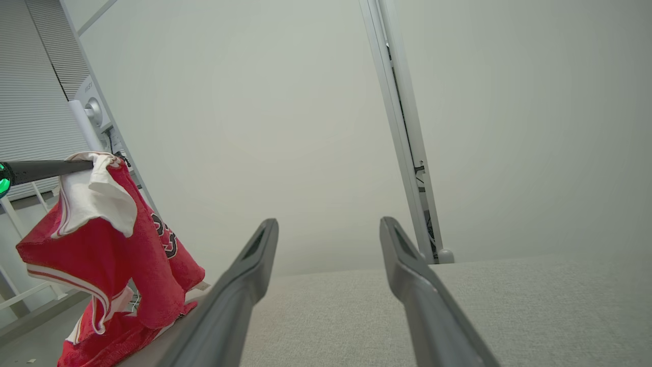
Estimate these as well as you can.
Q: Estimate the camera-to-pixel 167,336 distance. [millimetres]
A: 454 millimetres
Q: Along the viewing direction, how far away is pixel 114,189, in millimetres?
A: 295 millimetres
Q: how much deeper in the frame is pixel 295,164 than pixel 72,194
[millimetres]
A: 485 millimetres
